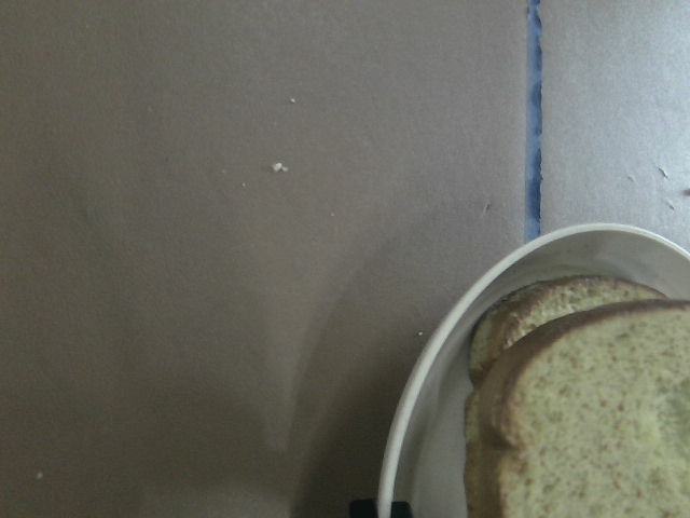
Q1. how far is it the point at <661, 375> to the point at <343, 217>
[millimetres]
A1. 111 millimetres

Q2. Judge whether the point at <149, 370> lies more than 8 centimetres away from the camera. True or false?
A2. true

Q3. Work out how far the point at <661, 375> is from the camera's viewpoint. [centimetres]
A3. 14.9 centimetres

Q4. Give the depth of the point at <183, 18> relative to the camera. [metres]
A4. 0.155 metres

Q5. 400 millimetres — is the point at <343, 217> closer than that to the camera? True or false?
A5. true

